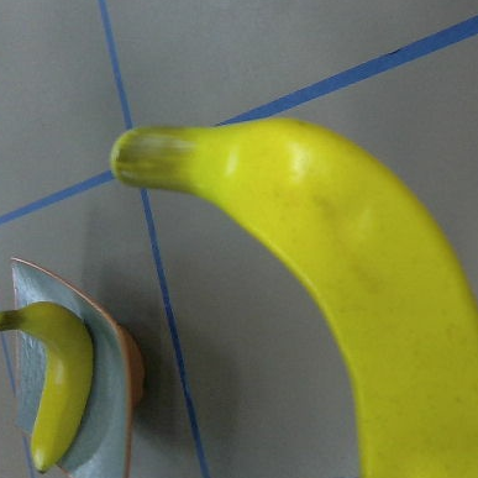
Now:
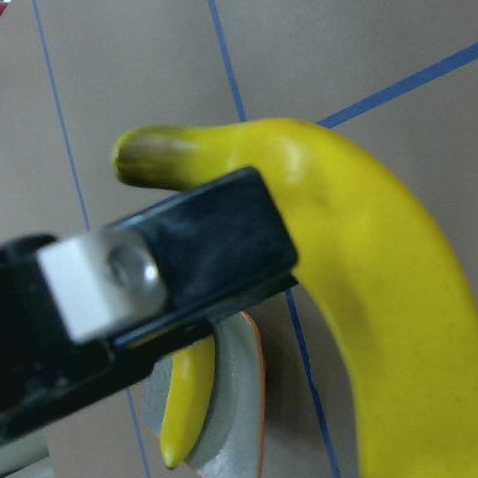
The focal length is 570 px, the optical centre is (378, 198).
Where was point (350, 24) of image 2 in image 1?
[230, 38]
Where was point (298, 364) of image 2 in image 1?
[174, 372]
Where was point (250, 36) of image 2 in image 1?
[137, 38]
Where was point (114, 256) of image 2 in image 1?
moved
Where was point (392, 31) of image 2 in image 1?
[268, 51]
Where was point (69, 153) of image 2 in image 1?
out of view
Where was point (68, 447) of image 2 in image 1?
out of view
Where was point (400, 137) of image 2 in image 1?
hidden
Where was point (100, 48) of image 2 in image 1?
out of view
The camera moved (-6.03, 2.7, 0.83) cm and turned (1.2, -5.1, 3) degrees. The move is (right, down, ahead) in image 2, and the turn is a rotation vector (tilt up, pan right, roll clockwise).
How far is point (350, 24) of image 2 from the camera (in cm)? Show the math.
In image 1: (230, 38)
Lens distortion: small
Corrected for the turn = (230, 38) rotated by (-1.2, 5.1, -3) degrees = (276, 60)
Parallax in x = 276 - 350 = -74 px
Pixels from centre = 276 - 378 = -102 px
Depth = (focal length × move right - pixels from centre × move ahead) / parallax = (570 × (-6.03) - (-102) × 0.83) / (-74) = (-3437.1 - (-84.66)) / (-74) = -3352.44 / (-74) = 45.3 cm
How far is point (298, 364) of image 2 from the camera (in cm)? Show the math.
In image 1: (174, 372)
Lens distortion: small
Corrected for the turn = (174, 372) rotated by (-1.2, 5.1, -3) degrees = (238, 389)
Parallax in x = 238 - 298 = -60 px
Pixels from centre = 238 - 378 = -140 px
Depth = (focal length × move right - pixels from centre × move ahead) / parallax = (570 × (-6.03) - (-140) × 0.83) / (-60) = (-3437.1 - (-116.2)) / (-60) = -3320.9 / (-60) = 55.3 cm
